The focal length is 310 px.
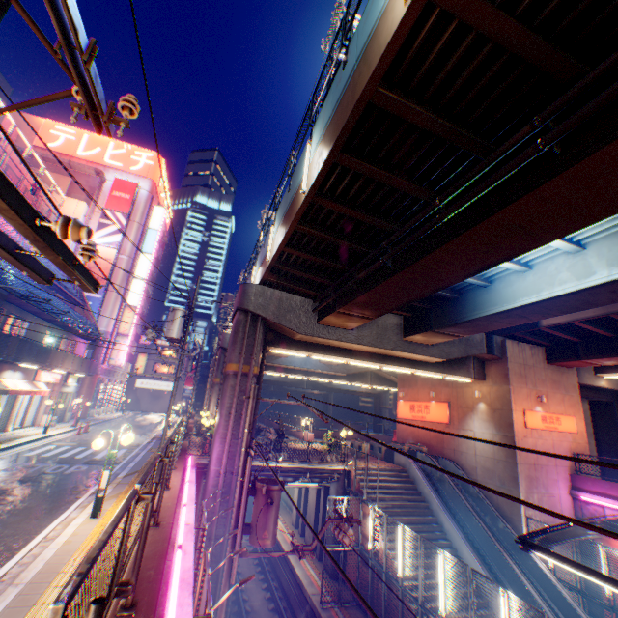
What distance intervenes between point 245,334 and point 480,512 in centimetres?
1832

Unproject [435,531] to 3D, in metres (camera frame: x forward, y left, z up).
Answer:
(16.64, -6.79, -11.99)

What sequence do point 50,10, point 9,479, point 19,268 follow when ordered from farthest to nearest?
point 9,479 > point 19,268 > point 50,10

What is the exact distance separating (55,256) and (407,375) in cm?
3059

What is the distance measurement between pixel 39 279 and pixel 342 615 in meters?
20.2

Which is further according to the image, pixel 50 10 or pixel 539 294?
pixel 539 294

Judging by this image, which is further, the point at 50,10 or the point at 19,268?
the point at 19,268

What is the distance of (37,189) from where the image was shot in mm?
26969

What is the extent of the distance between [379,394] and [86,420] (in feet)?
148

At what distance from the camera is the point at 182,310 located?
16406mm

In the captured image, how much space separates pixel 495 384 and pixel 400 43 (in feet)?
69.1

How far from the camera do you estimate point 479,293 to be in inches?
534

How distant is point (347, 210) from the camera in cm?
948

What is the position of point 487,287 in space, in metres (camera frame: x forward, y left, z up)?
(13.23, -7.63, 0.93)

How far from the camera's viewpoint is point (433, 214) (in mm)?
8812

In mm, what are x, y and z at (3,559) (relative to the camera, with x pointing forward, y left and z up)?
(6414, 6344, -5201)

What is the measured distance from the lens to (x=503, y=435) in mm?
19328

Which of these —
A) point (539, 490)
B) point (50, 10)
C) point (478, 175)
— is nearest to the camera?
point (50, 10)

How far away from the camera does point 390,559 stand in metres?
14.6

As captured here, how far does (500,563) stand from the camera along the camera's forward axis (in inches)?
615

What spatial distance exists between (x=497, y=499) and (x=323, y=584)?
1149 cm

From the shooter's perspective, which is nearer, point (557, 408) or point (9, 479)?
point (9, 479)

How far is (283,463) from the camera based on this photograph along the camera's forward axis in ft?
60.8
